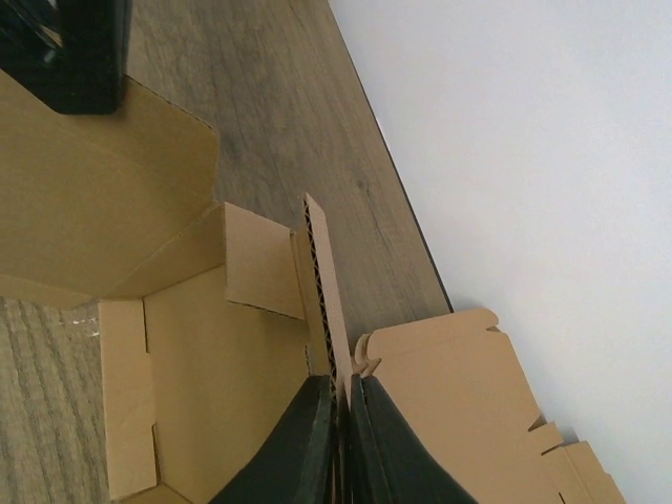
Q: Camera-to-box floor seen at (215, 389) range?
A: 18.2 centimeters.
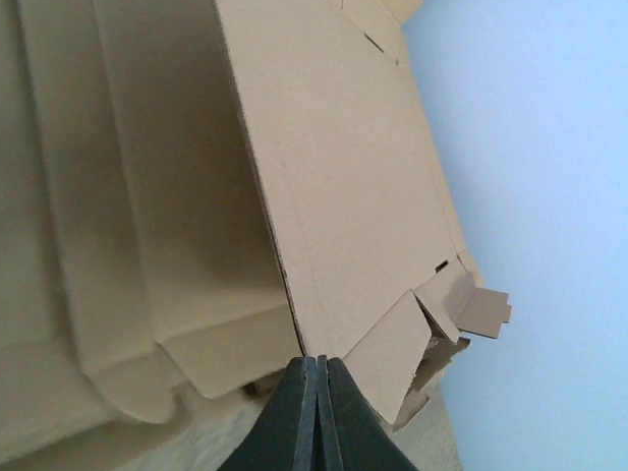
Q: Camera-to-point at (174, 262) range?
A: 20.5 centimeters.
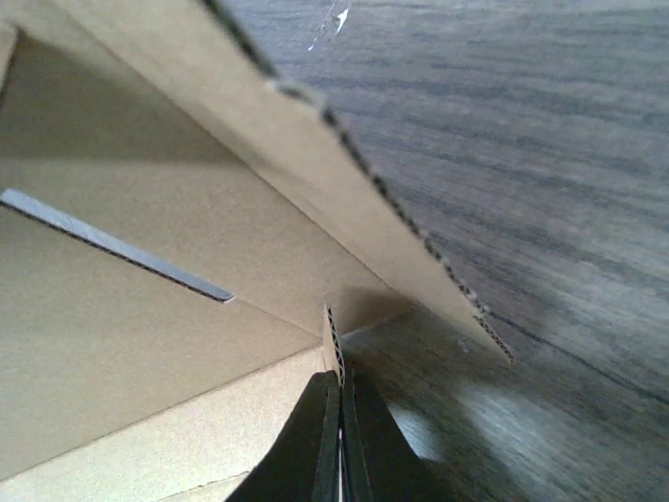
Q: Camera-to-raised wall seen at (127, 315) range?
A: 9.3 centimeters.
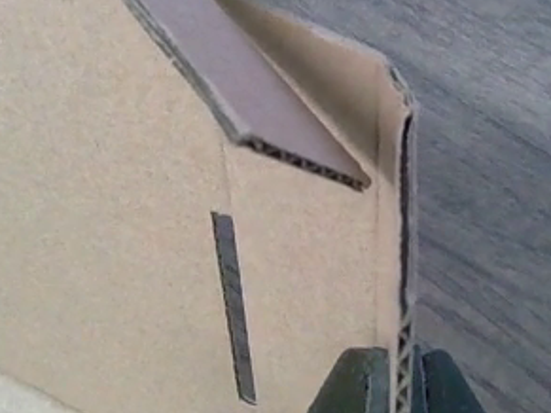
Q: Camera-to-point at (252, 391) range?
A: 15.2 centimeters.
